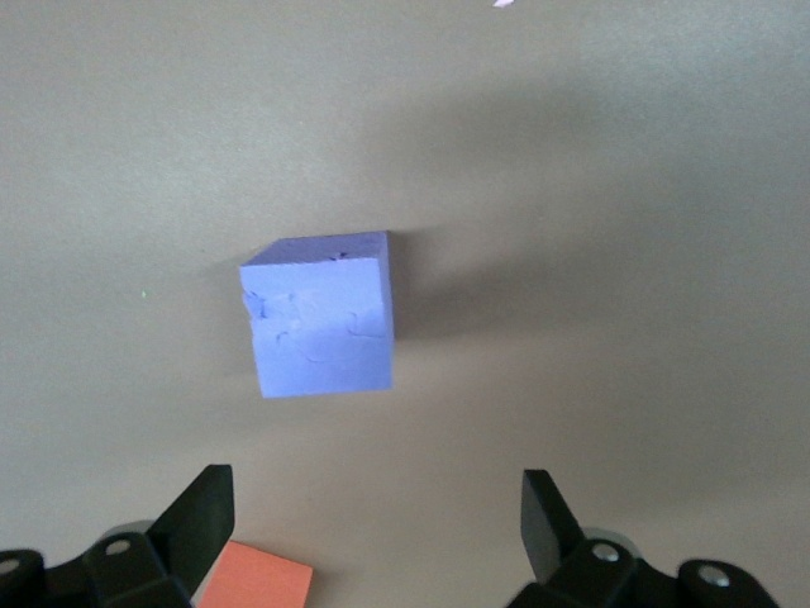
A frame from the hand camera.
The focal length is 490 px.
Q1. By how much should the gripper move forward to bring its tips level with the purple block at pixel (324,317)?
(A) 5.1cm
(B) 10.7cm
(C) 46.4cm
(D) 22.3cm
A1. A

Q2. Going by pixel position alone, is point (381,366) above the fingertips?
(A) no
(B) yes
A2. B

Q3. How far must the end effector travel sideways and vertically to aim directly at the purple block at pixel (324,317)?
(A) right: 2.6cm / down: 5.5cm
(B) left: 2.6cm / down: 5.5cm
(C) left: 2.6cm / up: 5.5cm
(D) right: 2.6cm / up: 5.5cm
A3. C

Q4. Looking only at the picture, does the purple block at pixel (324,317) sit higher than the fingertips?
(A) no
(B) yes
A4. B

